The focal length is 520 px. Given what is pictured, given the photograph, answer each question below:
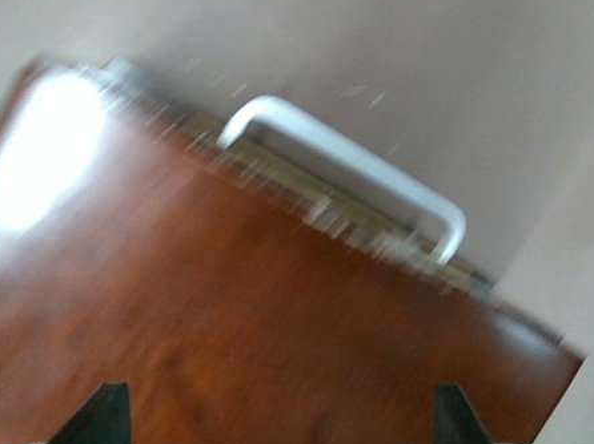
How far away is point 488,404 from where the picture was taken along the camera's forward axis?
306 mm

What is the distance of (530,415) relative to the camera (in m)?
0.312

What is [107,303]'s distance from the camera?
24.8cm

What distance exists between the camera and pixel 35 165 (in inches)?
8.99

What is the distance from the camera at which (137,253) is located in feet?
0.805

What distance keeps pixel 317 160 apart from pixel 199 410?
0.255 m

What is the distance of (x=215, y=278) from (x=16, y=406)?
0.363 ft

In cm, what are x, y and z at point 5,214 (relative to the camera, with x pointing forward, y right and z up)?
(23.1, -12.8, 0.3)

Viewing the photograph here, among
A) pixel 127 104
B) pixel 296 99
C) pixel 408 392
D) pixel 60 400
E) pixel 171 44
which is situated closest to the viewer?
pixel 127 104

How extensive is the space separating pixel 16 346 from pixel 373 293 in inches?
6.88

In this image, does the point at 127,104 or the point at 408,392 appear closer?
the point at 127,104

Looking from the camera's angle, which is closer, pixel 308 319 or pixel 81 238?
pixel 81 238

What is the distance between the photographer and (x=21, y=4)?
391mm

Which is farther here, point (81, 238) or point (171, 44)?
point (171, 44)

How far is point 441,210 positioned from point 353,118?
127 mm

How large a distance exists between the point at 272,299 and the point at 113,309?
0.249 ft

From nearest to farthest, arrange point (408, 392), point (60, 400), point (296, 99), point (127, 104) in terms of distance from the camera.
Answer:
point (127, 104) < point (60, 400) < point (408, 392) < point (296, 99)

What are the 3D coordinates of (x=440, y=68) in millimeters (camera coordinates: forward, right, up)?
(464, 132, 141)

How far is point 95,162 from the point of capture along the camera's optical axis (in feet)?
0.764

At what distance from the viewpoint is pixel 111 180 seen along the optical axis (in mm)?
236

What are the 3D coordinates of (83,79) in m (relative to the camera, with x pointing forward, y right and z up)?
(0.228, -0.094, 0.063)

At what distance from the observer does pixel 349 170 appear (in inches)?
18.49

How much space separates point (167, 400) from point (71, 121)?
0.472 feet
